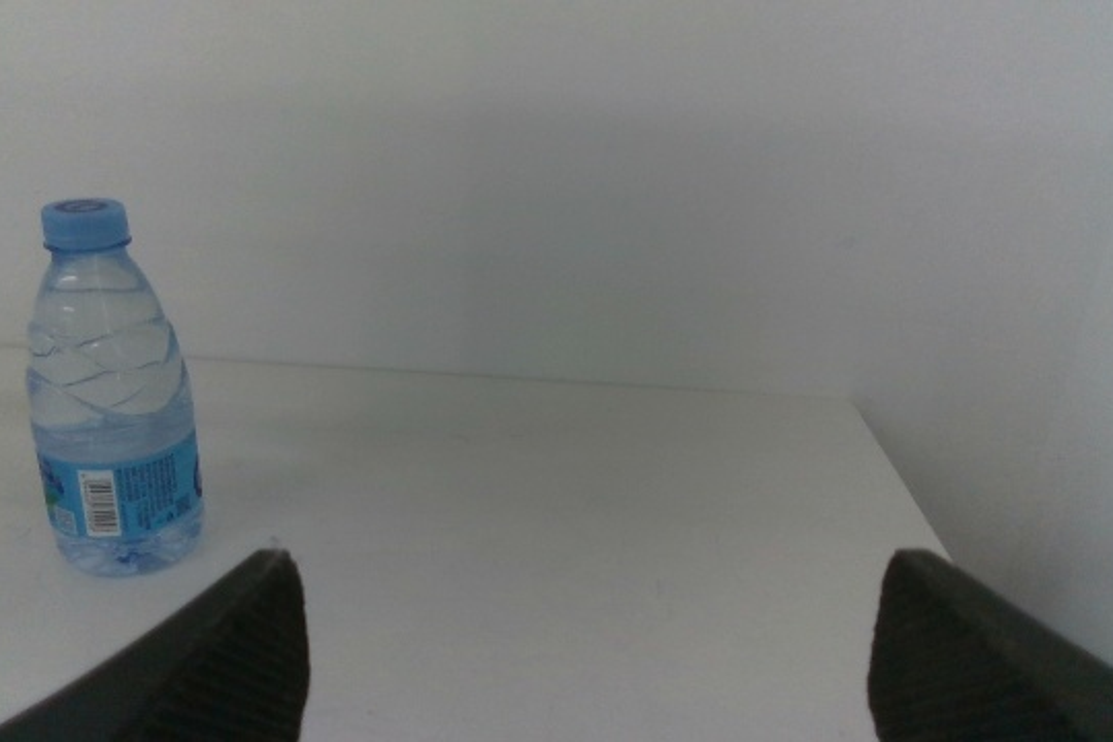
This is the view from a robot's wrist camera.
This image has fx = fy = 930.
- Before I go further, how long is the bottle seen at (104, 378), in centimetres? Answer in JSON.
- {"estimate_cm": 16.6}
